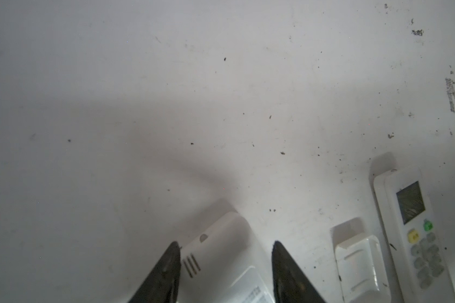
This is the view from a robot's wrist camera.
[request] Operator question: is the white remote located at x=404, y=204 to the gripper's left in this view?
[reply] No
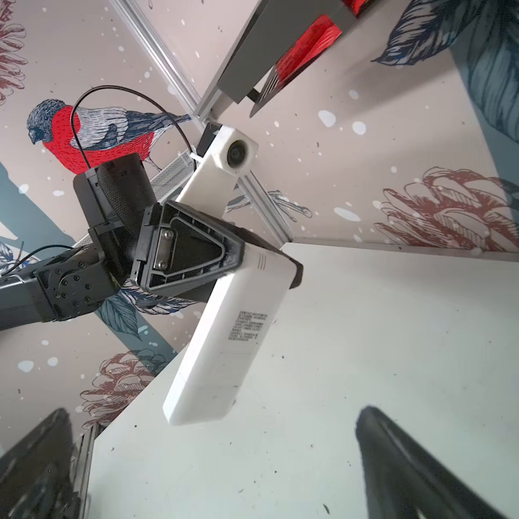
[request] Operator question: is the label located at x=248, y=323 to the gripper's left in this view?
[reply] No
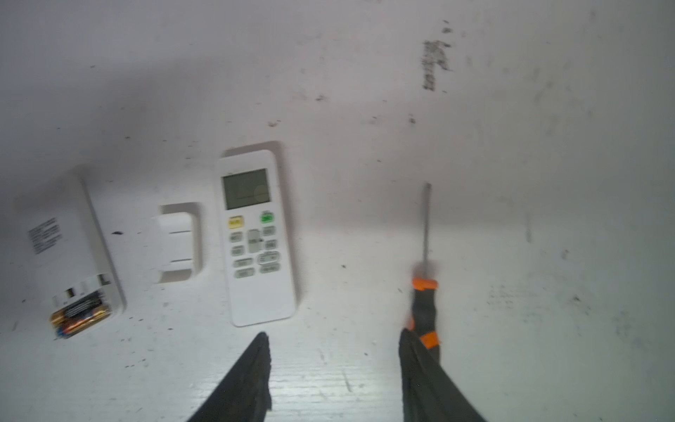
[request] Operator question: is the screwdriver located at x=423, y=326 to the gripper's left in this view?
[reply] No
